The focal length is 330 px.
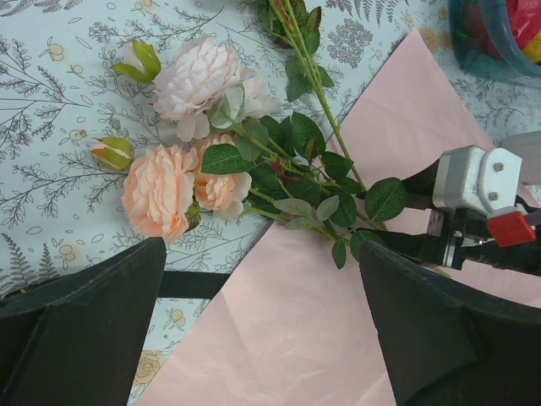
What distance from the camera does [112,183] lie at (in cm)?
28.2

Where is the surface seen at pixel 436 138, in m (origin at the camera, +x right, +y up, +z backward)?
(0.240, 0.094, -0.458)

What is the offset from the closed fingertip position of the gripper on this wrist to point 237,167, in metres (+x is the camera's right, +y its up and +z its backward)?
(-0.019, 0.049, -0.111)

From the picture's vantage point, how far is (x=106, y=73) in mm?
280

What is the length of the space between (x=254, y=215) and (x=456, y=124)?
1.130 feet

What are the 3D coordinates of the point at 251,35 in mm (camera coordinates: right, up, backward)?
(-13, 176, -339)

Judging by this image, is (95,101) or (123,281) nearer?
(123,281)

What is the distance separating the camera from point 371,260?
134 millimetres

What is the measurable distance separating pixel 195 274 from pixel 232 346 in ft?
0.271

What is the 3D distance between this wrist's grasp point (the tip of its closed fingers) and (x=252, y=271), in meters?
0.191

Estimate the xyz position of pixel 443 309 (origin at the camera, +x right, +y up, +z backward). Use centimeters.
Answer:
(4.4, -2.5, -8.1)

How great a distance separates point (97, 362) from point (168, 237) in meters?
0.163

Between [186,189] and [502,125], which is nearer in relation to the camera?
[186,189]

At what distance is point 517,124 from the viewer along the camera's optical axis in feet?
1.801

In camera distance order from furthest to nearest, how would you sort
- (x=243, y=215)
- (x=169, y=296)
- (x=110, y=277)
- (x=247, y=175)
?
1. (x=243, y=215)
2. (x=169, y=296)
3. (x=247, y=175)
4. (x=110, y=277)

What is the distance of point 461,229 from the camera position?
0.721 ft

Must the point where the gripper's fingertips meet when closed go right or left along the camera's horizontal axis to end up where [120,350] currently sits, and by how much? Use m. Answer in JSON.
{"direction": "left", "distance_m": 0.045}

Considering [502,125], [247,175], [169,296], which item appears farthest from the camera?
[502,125]

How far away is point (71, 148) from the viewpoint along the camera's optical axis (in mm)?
269

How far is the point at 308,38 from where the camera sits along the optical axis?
13.43 inches

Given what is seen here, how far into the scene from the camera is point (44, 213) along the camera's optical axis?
260 mm

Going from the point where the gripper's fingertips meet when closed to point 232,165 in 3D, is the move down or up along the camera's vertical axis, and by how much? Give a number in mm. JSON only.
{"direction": "up", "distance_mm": 50}

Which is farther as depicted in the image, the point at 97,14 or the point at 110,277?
the point at 97,14

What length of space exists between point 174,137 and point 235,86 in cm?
8.7

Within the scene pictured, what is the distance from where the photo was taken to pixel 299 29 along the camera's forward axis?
13.39 inches

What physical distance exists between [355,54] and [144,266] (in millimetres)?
376

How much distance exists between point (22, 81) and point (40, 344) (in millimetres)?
266
